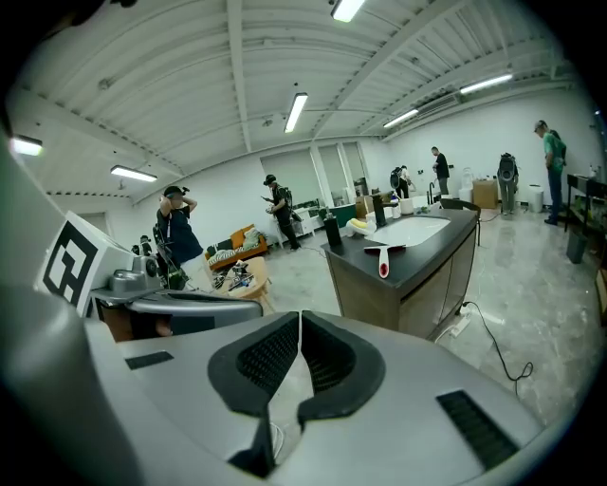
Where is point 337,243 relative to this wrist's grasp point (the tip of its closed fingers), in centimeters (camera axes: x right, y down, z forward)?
(18.5, -3.8, 57.4)

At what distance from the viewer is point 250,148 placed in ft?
10.65

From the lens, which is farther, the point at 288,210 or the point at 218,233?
the point at 218,233

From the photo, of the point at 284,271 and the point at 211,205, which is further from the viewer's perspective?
the point at 211,205

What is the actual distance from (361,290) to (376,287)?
0.376 feet

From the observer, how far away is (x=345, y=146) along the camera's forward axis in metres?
4.20

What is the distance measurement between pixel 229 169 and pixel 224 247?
6.867 feet

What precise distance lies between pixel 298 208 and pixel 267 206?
3.057ft

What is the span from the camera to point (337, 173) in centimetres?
434.9

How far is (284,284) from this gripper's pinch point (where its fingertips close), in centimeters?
191.8

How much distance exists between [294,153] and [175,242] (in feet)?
12.94

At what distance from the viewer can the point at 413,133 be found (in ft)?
10.05

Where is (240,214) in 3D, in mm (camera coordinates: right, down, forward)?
(-1620, -708, 3656)

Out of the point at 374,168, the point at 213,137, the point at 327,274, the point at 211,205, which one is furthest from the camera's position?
the point at 374,168

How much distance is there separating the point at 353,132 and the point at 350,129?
0.14 m

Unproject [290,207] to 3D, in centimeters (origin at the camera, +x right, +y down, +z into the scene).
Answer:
(-20.7, -69.2, 295.3)

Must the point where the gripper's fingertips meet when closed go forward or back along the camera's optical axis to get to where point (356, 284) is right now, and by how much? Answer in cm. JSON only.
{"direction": "forward", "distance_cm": 41.3}

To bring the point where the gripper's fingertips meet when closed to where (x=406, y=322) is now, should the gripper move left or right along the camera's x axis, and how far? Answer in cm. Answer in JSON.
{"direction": "right", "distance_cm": 35.7}

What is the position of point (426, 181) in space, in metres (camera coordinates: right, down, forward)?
(3.939, -1.834, 3.436)

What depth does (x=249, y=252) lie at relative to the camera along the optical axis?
325.5 cm

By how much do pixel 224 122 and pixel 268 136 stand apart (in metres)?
1.34

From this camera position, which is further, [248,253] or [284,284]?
[248,253]

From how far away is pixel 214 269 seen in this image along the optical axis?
308.9 centimetres

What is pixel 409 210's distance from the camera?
30.56 inches

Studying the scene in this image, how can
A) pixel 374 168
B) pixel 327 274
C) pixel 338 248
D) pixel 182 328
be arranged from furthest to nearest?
pixel 374 168 > pixel 327 274 > pixel 338 248 > pixel 182 328

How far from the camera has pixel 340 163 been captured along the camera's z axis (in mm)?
4318

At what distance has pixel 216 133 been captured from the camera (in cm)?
221.2
